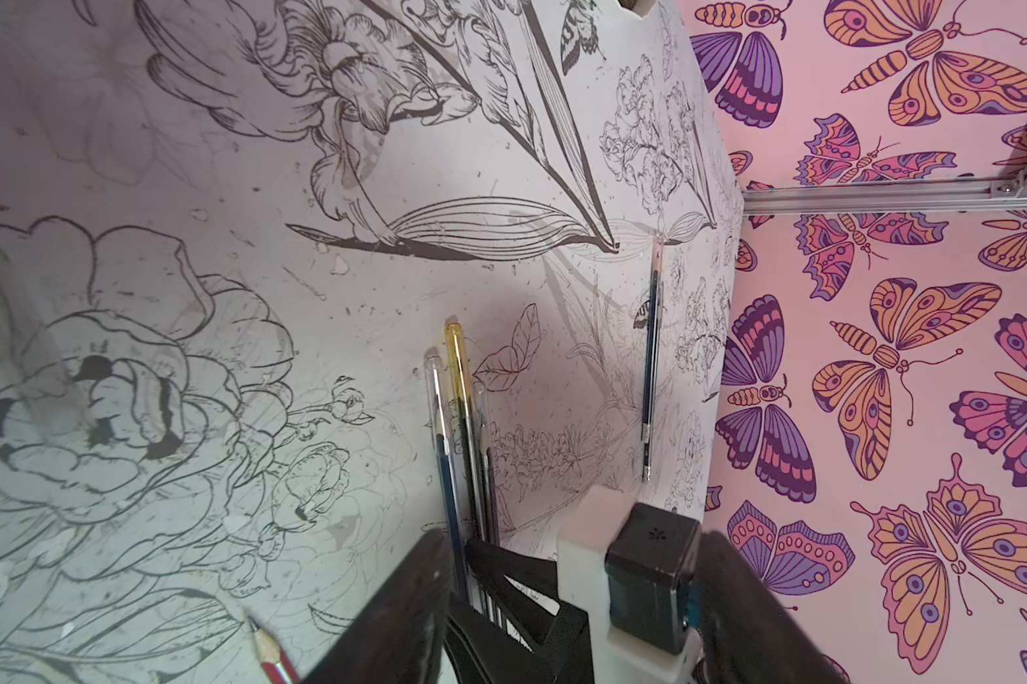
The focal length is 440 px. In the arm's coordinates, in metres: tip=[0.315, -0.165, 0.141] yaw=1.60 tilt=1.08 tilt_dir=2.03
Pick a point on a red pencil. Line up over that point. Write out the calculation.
Red pencil: pixel (276, 667)
Going straight down, the gripper lands at: (267, 436)
Error right in the image ≈ -0.002 m
Error up in the image ≈ -0.083 m
Image right, in the arm's axes = (cos(yaw), sin(yaw)) = (cos(1.60), sin(1.60)) = (-0.029, 1.000)
Image up, in the arm's axes = (-sin(yaw), cos(yaw)) = (-1.000, -0.029)
Move = error right × image right + error up × image up = -0.002 × (-0.029, 1.000) + (-0.083) × (-1.000, -0.029) = (0.083, 0.000) m
Target = tip + move = (0.315, -0.165) + (0.083, 0.000) = (0.398, -0.165) m
Distance to move = √(0.083² + 0.000²) = 0.083 m
Already lined up (within 0.02 m)? 0.083 ≥ 0.02, so no
